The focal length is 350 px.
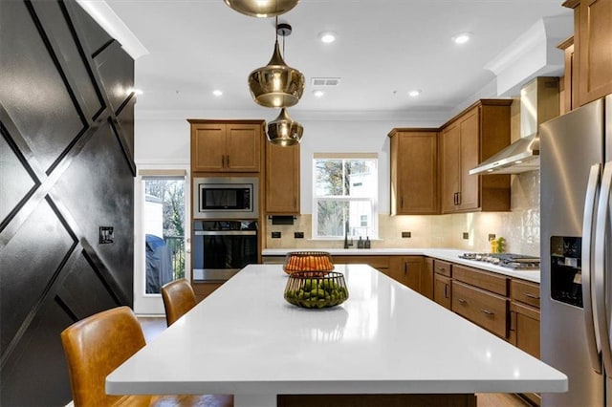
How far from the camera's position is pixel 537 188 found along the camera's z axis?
3.22m

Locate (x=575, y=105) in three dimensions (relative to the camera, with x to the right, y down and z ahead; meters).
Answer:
(1.54, -0.56, 2.03)

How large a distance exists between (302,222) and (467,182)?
2202mm

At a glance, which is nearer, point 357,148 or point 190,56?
point 190,56

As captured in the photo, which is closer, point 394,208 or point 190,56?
point 190,56

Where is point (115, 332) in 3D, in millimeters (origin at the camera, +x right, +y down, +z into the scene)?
(-687, 466, 1276)

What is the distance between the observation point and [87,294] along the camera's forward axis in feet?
7.76

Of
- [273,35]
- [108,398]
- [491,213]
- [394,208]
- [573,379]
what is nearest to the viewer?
[108,398]

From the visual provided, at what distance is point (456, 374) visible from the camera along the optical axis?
78 cm

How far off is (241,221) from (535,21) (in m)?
3.44

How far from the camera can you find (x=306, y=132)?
16.6ft

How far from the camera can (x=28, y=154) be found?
1.83 m

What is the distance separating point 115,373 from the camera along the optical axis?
0.79m

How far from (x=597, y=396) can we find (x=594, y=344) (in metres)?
0.28

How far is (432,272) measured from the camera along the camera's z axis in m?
4.11

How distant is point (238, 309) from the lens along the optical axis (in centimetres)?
139

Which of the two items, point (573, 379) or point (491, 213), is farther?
point (491, 213)

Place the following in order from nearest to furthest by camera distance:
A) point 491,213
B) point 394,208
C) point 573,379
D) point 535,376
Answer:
point 535,376 → point 573,379 → point 491,213 → point 394,208

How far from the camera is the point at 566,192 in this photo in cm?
193

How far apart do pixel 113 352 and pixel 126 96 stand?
2344mm

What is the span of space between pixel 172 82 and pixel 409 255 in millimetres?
3437

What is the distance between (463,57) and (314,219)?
2718 mm

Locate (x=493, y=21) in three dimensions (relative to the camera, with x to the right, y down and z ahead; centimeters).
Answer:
(144, -140, 273)
